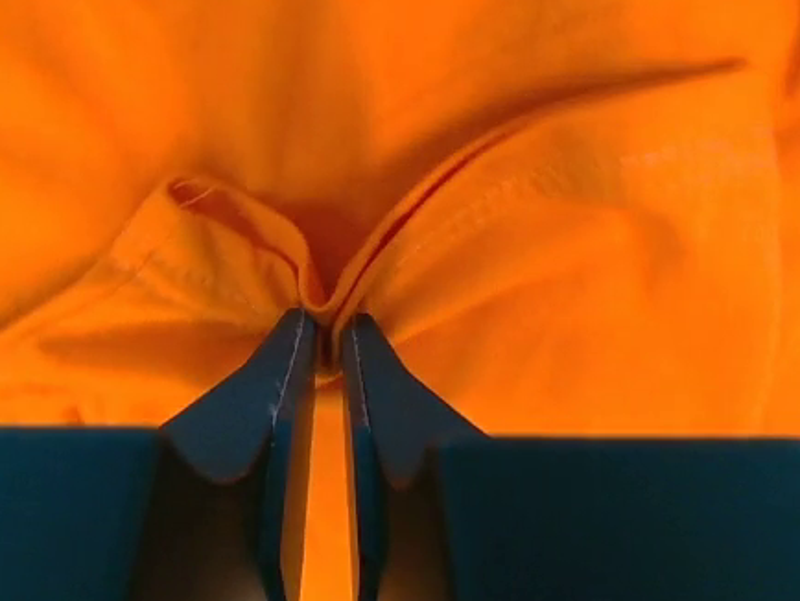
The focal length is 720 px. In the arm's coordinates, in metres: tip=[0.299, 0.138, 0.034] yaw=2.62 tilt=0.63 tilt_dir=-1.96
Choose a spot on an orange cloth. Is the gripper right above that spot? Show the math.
Orange cloth: pixel (542, 83)
Going straight down, the gripper lands at: (326, 322)
Gap right in the picture ~ 0.042 m
Gap up in the picture ~ 0.049 m
Picture right, in the arm's axes = (cos(yaw), sin(yaw)) = (cos(2.62), sin(2.62)) = (-0.867, 0.498)
Picture up, in the arm's axes = (-sin(yaw), cos(yaw)) = (-0.498, -0.867)
Move = gap right * picture right + gap up * picture up = 0.042 * (-0.867, 0.498) + 0.049 * (-0.498, -0.867) = (-0.061, -0.022) m
Goal = tip + move = (0.299, 0.138) + (-0.061, -0.022) = (0.238, 0.116) m
Distance to move = sqrt((-0.061)**2 + (-0.022)**2) = 0.065 m
Lined up (within 0.02 m)? 0.065 >= 0.02, so no
